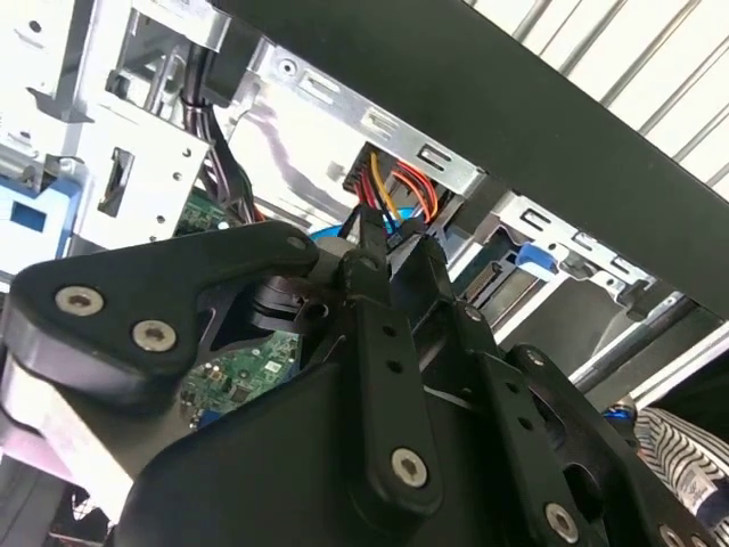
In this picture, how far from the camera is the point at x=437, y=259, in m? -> 0.146 m.
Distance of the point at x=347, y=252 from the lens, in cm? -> 12.3 cm.
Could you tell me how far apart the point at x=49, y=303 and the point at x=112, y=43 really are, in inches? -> 4.3 in.
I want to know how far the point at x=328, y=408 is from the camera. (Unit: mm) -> 76 mm.
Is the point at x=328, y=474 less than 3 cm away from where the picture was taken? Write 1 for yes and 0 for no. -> 0
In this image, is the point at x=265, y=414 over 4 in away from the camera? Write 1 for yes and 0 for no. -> 0
